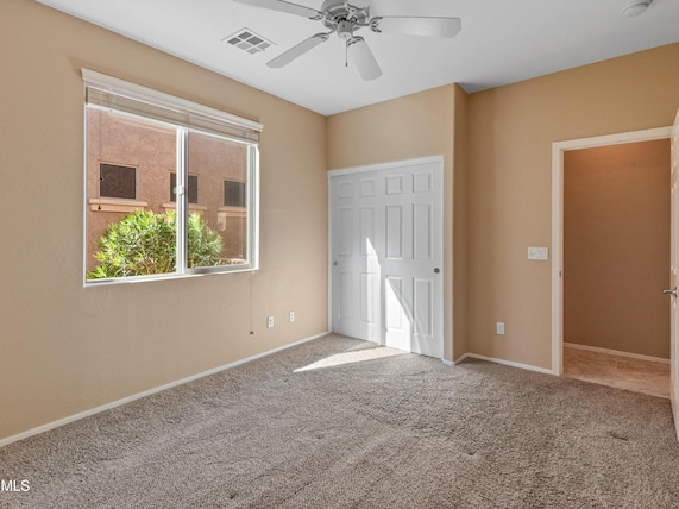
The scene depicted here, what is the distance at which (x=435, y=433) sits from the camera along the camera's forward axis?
96.4 inches

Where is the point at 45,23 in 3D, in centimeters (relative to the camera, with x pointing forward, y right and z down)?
(236, -193, -152)

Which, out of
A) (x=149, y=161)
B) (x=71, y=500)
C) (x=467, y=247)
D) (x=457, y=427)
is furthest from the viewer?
(x=467, y=247)

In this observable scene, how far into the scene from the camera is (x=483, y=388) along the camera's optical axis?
10.5 feet

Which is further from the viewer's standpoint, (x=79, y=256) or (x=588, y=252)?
(x=588, y=252)

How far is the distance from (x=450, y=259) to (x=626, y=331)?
2.09 metres

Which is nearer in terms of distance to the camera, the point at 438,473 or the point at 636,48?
the point at 438,473

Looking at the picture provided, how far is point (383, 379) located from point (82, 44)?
3.50 m

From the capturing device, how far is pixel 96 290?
2.65 m

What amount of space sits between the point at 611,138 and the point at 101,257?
4.24 metres

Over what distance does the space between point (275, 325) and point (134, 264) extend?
1.63 metres

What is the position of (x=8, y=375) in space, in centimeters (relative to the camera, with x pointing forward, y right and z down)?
(223, -206, 75)

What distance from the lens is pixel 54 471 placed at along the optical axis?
198 cm

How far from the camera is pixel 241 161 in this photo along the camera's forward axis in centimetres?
377

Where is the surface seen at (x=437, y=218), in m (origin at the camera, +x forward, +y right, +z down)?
(3.86, 1.00, -0.37)

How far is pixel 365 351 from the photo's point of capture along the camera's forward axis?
4.13m

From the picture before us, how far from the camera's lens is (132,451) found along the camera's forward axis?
2187 mm

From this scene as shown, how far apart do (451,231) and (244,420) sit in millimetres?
2535

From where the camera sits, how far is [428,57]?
3127 millimetres

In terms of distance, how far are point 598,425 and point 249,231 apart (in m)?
3.29

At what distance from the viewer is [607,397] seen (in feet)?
9.91

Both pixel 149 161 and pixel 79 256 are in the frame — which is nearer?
pixel 79 256

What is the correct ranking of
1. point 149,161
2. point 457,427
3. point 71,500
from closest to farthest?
point 71,500
point 457,427
point 149,161
